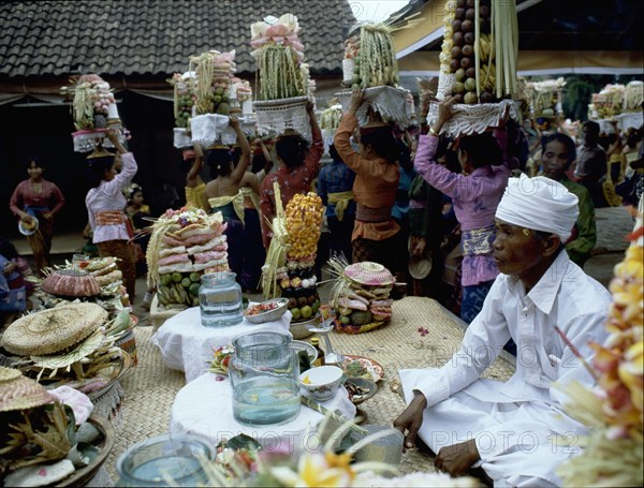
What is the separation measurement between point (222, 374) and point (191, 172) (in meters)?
4.19

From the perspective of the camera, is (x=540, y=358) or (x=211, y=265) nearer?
(x=540, y=358)

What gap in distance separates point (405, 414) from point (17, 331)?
6.11 ft

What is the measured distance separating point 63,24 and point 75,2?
1041mm

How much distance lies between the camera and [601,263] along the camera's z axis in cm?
655

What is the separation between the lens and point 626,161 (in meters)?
9.22

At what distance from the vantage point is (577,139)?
11.8 meters

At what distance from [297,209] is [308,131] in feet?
4.05

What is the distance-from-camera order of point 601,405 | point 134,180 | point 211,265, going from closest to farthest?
point 601,405, point 211,265, point 134,180

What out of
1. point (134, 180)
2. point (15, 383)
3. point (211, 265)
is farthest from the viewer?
point (134, 180)

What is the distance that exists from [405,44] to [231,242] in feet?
9.33

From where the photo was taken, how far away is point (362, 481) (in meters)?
1.14

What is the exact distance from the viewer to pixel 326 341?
113 inches

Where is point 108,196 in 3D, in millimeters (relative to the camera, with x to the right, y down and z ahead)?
(-2344, -520, 5535)

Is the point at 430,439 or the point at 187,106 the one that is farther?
the point at 187,106

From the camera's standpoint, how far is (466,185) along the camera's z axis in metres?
3.35

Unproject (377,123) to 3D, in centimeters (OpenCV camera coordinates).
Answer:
(49, -106, 445)

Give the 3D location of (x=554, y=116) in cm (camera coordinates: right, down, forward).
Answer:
(390, -214, 844)

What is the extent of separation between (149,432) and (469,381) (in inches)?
64.3

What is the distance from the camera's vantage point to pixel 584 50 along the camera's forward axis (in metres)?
7.27

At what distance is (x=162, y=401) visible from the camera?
293cm

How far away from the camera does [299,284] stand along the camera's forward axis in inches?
142

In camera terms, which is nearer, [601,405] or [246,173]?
[601,405]
